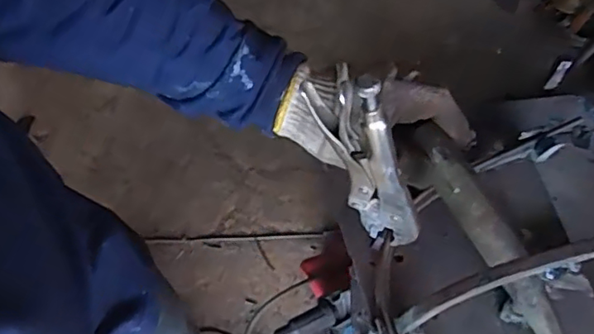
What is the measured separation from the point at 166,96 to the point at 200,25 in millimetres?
69

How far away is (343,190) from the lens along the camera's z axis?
134.8cm

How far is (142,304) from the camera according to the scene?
476mm

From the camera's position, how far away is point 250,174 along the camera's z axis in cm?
140.8

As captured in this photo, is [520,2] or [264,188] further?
[520,2]

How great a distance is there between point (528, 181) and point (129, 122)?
49.19 inches

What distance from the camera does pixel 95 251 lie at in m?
0.447

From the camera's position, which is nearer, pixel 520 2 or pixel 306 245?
pixel 306 245

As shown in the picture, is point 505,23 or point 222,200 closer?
point 222,200

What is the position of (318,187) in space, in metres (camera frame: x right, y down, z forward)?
(0.052, 0.048, 1.367)

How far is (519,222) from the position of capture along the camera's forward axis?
367mm

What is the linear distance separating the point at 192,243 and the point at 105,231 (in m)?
0.830

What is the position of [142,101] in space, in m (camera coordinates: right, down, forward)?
(-0.404, -0.172, 1.501)

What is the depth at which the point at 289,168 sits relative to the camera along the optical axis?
1.400 metres

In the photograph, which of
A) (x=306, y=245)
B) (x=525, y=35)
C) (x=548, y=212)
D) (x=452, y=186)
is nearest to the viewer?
(x=548, y=212)

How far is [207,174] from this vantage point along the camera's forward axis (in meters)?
1.410

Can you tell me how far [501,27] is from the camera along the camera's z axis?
1.696m

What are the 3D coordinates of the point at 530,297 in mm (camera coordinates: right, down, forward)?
(158, 88, 388)

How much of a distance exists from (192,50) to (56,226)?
0.151 meters

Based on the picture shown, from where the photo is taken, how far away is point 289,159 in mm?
1405

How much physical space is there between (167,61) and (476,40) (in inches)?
58.73

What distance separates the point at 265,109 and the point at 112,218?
187mm

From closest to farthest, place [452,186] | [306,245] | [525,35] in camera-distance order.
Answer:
[452,186] → [306,245] → [525,35]
